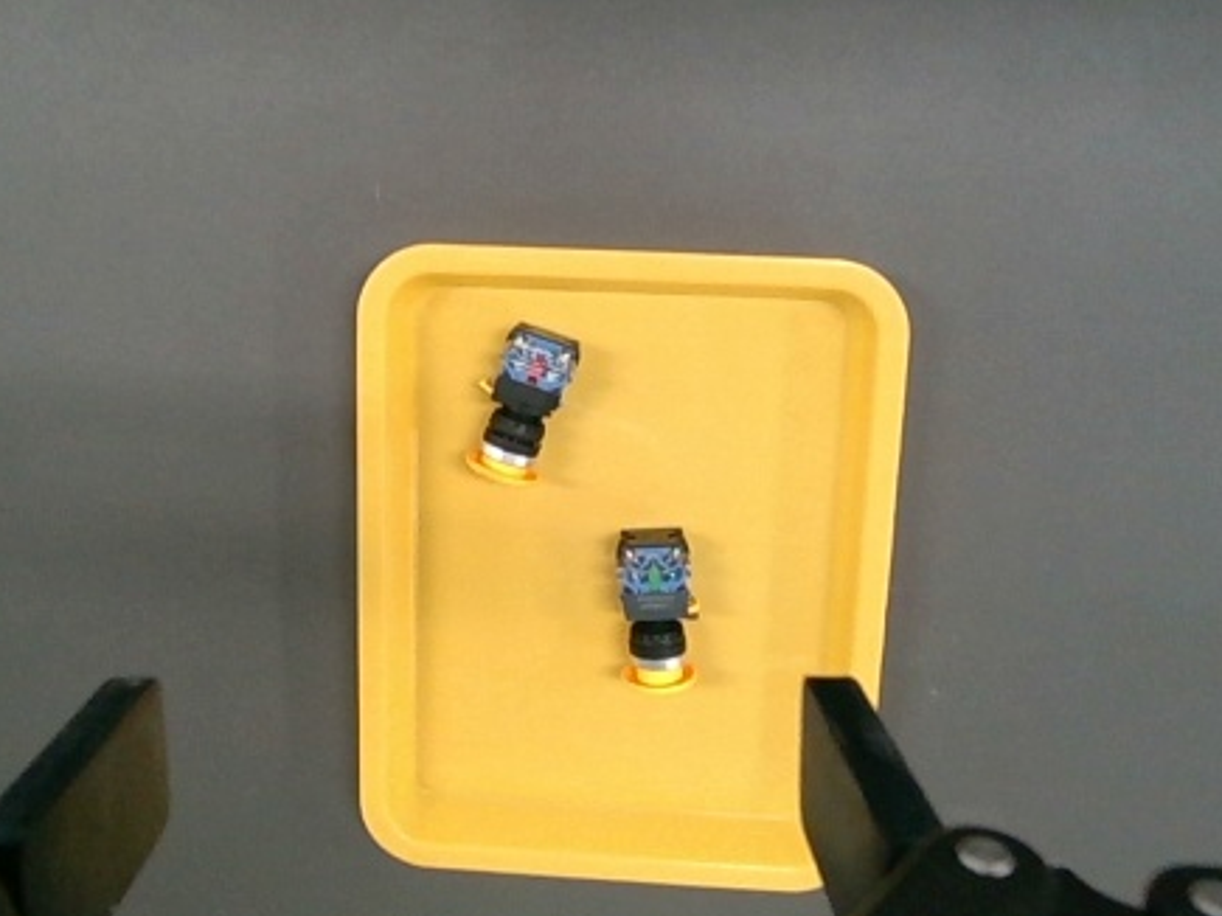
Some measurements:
I'm curious how wide the yellow tray is.
[A] 40.7 cm
[B] 26.4 cm
[C] 17.1 cm
[B] 26.4 cm
What depth would a depth sensor at the camera report for the yellow tray?
[A] 55.6 cm
[B] 33.8 cm
[A] 55.6 cm
